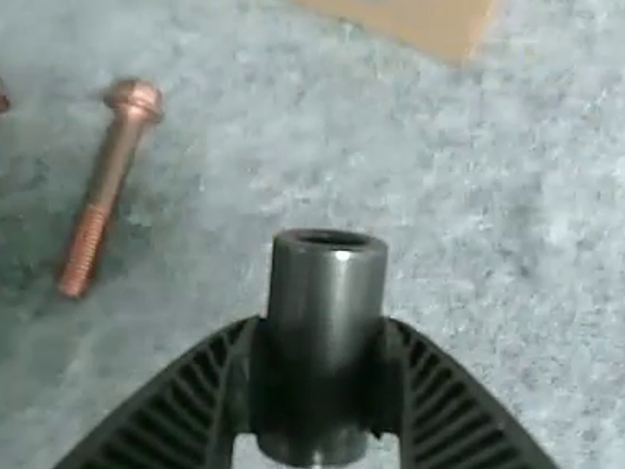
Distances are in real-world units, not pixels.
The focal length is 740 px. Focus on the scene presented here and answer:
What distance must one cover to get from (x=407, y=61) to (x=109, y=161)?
11.2cm

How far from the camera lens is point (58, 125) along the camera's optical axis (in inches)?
10.42

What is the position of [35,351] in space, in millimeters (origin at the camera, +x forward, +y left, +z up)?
(243, 87, -37)

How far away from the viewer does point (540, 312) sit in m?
0.242

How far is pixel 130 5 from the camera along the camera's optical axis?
10.95 inches

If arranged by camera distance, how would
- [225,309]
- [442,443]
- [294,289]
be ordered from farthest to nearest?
[225,309] > [294,289] > [442,443]

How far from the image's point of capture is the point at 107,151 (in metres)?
0.253

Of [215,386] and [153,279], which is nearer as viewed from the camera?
[215,386]

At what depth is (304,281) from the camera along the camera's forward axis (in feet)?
0.373

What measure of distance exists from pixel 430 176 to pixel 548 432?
9.2cm

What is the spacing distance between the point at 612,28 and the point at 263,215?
15.0 centimetres

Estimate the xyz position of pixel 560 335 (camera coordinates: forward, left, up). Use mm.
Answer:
(240, -81, -33)

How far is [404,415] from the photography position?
101 mm

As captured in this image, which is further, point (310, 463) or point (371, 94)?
point (371, 94)

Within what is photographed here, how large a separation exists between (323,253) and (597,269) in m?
0.164

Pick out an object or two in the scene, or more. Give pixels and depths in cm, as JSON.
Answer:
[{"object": "bolts", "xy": [109, 189], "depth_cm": 25.1}, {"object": "black sleeve", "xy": [323, 333], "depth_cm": 11.4}]

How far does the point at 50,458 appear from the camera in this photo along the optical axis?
0.766 feet

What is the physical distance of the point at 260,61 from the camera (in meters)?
0.271
